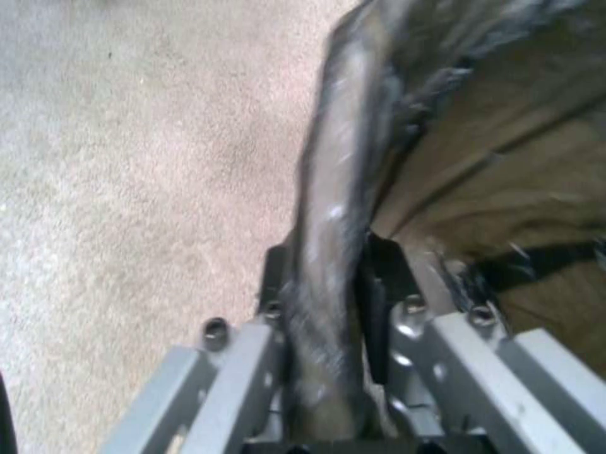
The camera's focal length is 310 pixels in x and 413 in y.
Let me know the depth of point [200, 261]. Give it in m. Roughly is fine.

0.33 metres or so.

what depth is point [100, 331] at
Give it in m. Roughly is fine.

I'd estimate 0.29 metres.

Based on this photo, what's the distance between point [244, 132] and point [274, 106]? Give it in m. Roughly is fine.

Somewhere around 0.05 metres.

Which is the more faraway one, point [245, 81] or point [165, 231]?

Point [245, 81] is deeper.

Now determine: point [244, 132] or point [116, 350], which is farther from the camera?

point [244, 132]

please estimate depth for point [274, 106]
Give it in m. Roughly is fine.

0.40 metres.

